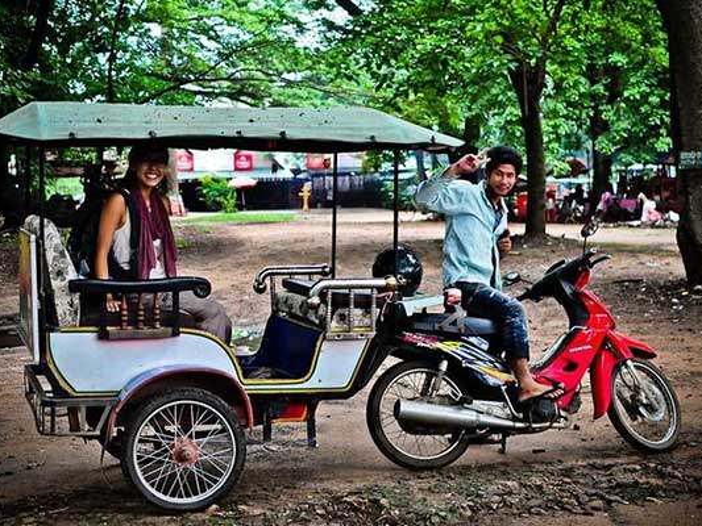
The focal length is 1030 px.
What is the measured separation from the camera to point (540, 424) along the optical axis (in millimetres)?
6087

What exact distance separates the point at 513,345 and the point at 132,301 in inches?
86.0

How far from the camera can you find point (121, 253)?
5.81 meters

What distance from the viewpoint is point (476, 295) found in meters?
6.07

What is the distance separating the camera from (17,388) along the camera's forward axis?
28.6 ft

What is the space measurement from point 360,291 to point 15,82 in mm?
13214

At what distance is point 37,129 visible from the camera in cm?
505

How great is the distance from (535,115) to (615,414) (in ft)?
51.2

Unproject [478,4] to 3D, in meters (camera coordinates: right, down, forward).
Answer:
(2.23, -4.52, 17.98)

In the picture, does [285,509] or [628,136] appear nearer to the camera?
[285,509]

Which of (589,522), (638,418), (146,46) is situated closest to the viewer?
(589,522)

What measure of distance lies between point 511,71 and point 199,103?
787cm

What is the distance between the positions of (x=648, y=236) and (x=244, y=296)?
544 inches

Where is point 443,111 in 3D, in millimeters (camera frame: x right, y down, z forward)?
(1983, -3273, 22148)

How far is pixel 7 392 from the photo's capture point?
8.54 m

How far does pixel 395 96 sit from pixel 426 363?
12.8m

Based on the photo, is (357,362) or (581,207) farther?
(581,207)

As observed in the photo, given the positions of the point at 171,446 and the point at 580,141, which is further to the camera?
the point at 580,141

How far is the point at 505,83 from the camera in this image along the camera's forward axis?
22.5 metres

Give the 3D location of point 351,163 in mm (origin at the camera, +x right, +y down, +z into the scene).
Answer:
(-1, -5421, 56066)

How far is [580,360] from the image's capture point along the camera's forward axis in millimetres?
6230

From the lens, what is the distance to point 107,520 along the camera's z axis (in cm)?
510

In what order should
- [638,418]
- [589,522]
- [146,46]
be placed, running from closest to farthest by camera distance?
[589,522] < [638,418] < [146,46]
